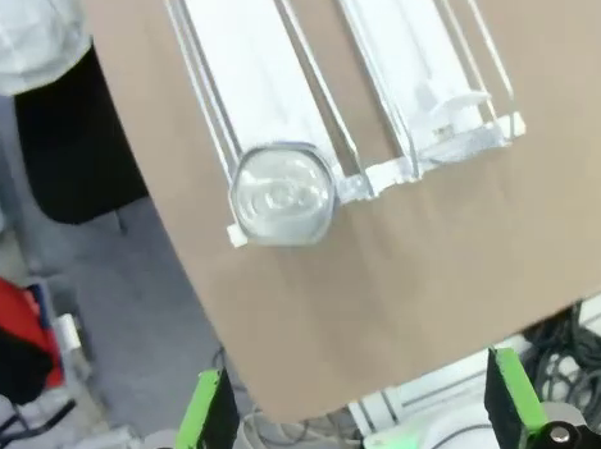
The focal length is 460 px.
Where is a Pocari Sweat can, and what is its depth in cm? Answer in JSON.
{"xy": [283, 193], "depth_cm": 21.3}
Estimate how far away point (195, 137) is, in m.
0.343
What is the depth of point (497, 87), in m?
0.345
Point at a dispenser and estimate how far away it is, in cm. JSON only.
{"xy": [404, 51], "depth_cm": 33.3}
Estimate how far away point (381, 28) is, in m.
0.329
